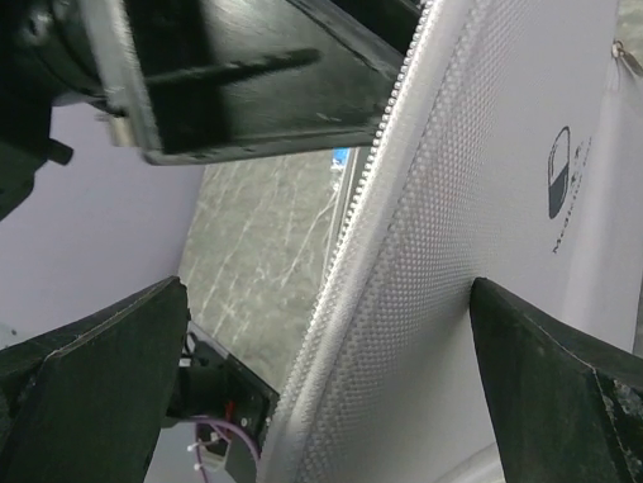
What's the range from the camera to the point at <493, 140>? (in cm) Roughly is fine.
13 centimetres
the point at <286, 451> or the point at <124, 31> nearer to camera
the point at <286, 451>
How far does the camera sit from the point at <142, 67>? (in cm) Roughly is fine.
14 centimetres
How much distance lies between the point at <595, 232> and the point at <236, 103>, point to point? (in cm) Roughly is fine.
22 centimetres
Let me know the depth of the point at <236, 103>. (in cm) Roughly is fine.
14 centimetres
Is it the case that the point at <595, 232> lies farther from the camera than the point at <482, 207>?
yes
